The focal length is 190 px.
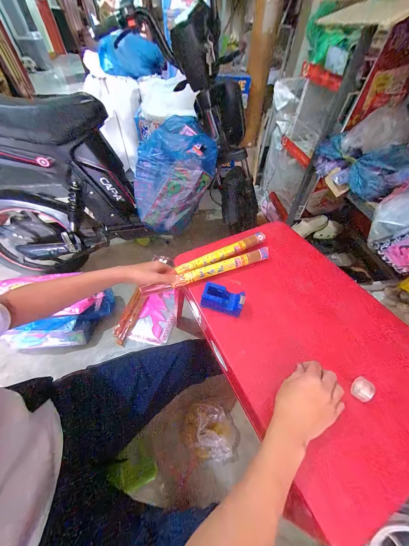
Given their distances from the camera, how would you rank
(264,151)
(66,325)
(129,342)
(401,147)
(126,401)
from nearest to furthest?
1. (126,401)
2. (401,147)
3. (66,325)
4. (129,342)
5. (264,151)

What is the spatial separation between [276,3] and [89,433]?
7.518 ft

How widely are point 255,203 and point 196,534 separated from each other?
4.017 feet

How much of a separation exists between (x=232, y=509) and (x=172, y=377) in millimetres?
379

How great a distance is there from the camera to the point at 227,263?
54.9cm

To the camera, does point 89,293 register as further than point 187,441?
No

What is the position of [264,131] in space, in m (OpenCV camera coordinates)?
(0.456, -1.075, 1.483)

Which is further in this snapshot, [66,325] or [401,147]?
[66,325]

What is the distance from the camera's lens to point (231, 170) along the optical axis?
1.016 m

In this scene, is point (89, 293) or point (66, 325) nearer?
point (89, 293)

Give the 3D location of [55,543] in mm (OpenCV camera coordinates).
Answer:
(-260, 473, 341)

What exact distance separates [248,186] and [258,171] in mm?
722

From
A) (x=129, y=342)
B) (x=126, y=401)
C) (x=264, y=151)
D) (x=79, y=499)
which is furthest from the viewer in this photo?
(x=264, y=151)

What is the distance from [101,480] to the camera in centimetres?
42.1

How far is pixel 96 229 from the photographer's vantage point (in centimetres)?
94.7

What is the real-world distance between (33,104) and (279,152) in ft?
4.319

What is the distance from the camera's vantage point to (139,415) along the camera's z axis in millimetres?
527

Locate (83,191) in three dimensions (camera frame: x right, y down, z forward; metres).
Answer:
(-0.522, -0.350, 0.839)

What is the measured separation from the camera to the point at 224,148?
2.967 feet

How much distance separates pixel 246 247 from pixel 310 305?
0.255 m

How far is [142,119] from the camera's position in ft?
3.542

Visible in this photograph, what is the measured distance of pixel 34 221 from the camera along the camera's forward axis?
94.2 centimetres

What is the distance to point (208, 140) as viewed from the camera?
77.4 cm
